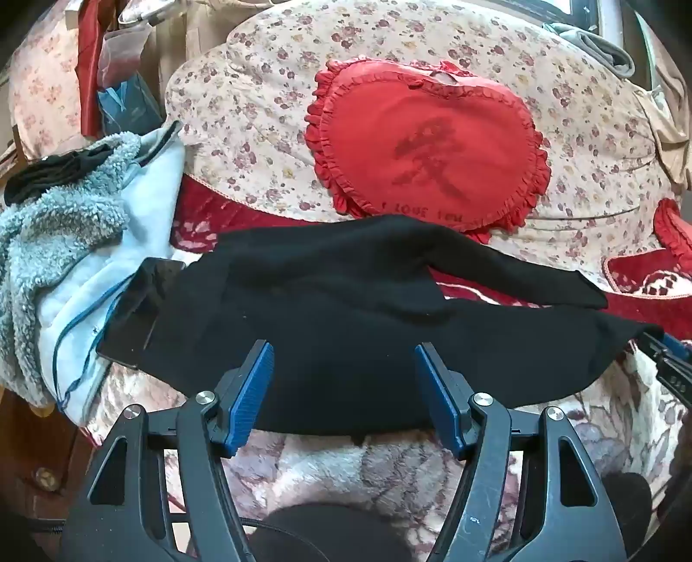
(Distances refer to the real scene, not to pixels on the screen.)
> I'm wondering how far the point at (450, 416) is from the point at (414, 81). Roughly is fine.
Looks like 42 centimeters.
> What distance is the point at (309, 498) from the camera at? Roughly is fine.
Roughly 15 centimeters from the viewpoint.
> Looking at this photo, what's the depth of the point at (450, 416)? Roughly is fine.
Roughly 7 centimeters.
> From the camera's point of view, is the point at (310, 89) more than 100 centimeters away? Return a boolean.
false
